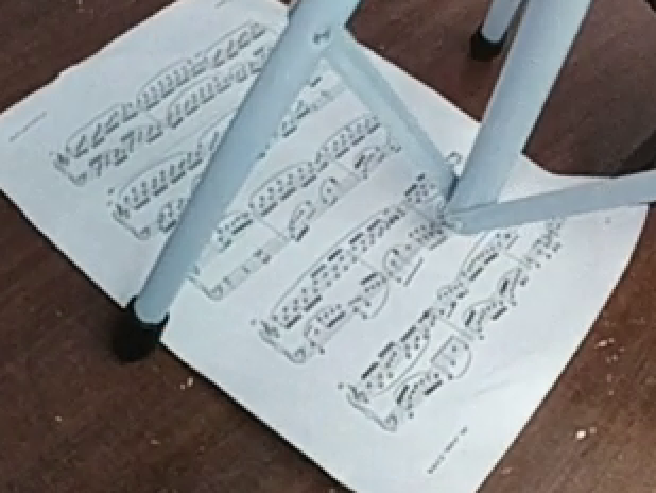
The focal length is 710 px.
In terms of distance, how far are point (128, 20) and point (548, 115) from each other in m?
0.254

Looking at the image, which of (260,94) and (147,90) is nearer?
(260,94)

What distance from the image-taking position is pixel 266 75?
197 millimetres

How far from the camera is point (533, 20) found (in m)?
0.225

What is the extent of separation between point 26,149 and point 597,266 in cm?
29.2

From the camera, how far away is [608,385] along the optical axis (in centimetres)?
30.2

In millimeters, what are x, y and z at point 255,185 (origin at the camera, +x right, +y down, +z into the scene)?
(-34, -29, 340)

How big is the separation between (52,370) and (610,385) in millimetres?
243

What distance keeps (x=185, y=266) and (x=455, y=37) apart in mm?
265

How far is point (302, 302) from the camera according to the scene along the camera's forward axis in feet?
1.004

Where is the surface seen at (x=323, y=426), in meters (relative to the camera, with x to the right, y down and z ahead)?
(-0.002, 0.070, 0.274)

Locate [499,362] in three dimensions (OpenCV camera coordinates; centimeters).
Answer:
(7.5, 4.9, 30.2)

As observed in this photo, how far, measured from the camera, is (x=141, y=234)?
315mm

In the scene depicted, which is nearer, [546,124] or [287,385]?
[287,385]

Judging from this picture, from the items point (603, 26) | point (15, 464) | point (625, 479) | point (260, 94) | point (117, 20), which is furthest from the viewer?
point (603, 26)

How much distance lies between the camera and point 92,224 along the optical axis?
316mm

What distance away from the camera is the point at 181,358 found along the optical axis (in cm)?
28.4

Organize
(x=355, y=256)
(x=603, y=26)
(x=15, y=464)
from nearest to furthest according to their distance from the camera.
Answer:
(x=15, y=464) < (x=355, y=256) < (x=603, y=26)

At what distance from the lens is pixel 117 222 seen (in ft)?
1.041

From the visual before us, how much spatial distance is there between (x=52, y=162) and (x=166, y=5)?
140mm

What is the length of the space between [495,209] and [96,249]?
173mm

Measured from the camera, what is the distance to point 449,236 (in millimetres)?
338

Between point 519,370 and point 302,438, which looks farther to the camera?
point 519,370
